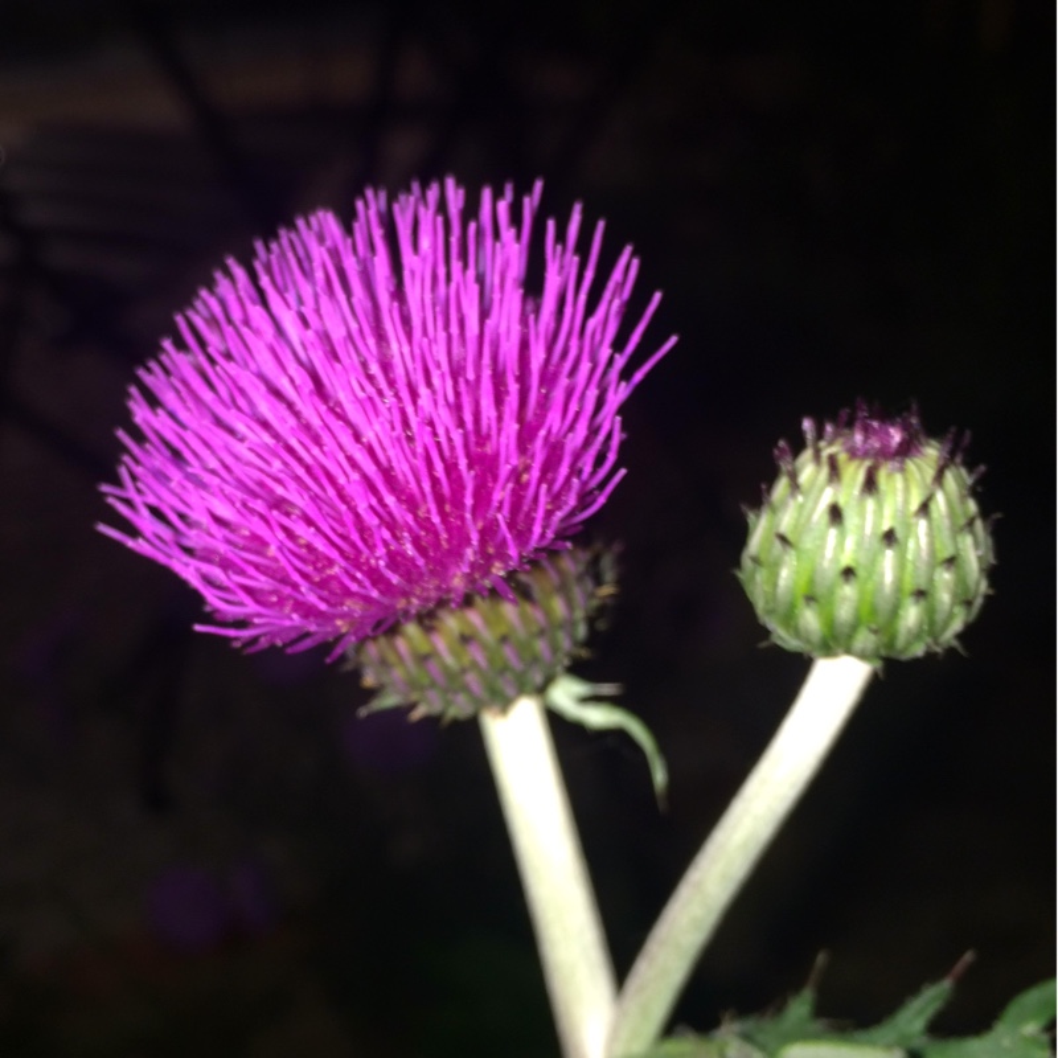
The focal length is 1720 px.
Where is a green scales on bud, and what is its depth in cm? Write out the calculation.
Position in the image: (507, 651)
Opposite edges: (353, 661), (583, 646)
Apparent size = √((583 - 353)² + (661 - 646)²) = 230 px
True size ≈ 1.5 cm
Distance from the camera = focal length · true size / apparent size = 1720 · 1.5 / 230 = 11.2 cm
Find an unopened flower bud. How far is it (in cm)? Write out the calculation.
Position in the image: (869, 542)
Opposite edges: (798, 648), (951, 434)
Apparent size = √((951 - 798)² + (648 - 434)²) = 263 px
True size ≈ 1.6 cm
Distance from the camera = focal length · true size / apparent size = 1720 · 1.6 / 263 = 10.5 cm
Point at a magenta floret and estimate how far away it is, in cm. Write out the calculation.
Position in the image: (378, 417)
Opposite edges: (132, 548), (636, 270)
Apparent size = √((636 - 132)² + (548 - 270)²) = 576 px
True size ≈ 3.7 cm
Distance from the camera = focal length · true size / apparent size = 1720 · 3.7 / 576 = 11.0 cm
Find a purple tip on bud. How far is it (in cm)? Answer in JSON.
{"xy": [872, 434], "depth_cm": 10.4}
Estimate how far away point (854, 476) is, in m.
0.103
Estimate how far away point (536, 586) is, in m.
0.113
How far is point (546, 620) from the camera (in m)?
0.113
